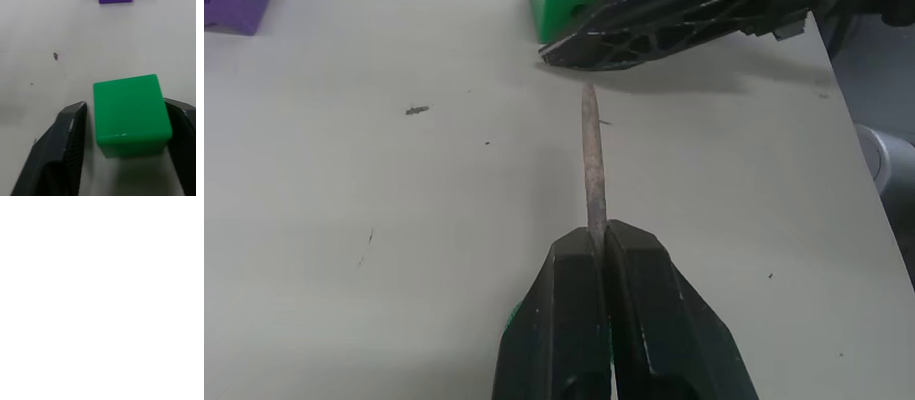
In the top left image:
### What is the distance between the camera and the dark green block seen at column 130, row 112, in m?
Roughly 0.073 m from the viewpoint.

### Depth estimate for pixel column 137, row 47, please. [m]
About 0.120 m from the camera.

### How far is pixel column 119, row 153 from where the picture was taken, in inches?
I'd estimate 3.3 in.

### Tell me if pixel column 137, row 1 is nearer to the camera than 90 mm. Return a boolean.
False

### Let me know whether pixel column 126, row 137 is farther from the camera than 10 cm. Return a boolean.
False

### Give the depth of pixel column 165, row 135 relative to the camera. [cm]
The depth is 6.8 cm.

